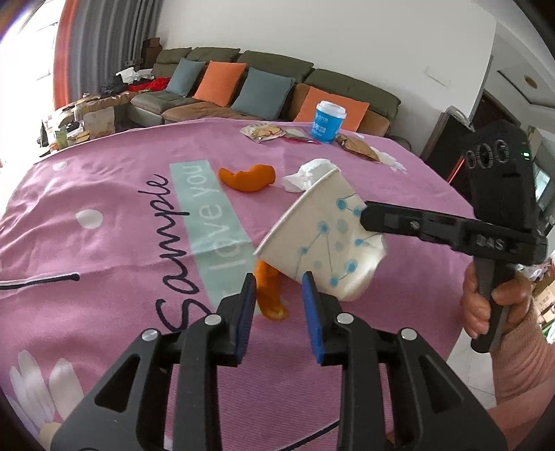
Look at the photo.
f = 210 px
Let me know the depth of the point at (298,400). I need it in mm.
92
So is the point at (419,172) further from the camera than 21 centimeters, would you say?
Yep.
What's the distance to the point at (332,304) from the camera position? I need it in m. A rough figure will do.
0.09
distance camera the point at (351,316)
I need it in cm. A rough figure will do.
7
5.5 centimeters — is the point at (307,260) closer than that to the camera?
Nope.
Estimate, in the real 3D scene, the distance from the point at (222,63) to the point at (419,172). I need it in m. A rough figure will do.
1.74
